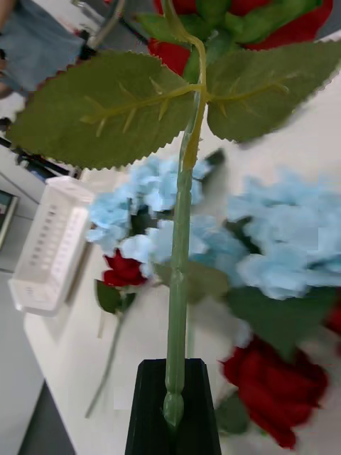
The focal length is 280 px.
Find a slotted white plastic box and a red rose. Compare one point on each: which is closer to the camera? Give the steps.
Slotted white plastic box: pixel (49, 261), depth ≈ 94.5 cm
Red rose: pixel (277, 397), depth ≈ 21.7 cm
Comparison: 21.7 < 94.5
Closer: red rose
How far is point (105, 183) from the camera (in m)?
0.83
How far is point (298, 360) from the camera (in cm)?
24.4
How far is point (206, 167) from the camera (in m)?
0.46
